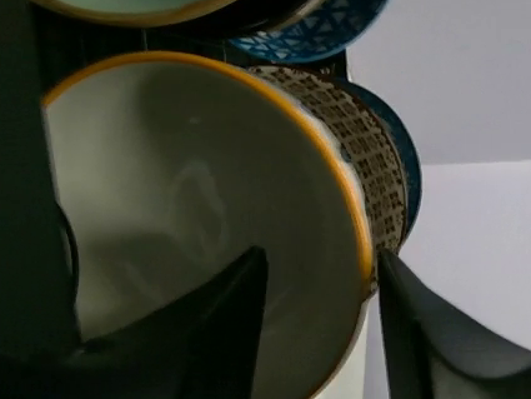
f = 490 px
Operator: from the fingertips, is the patterned bowl seen at (x=336, y=24) under 10 cm away
a) No
b) Yes
Robot: a
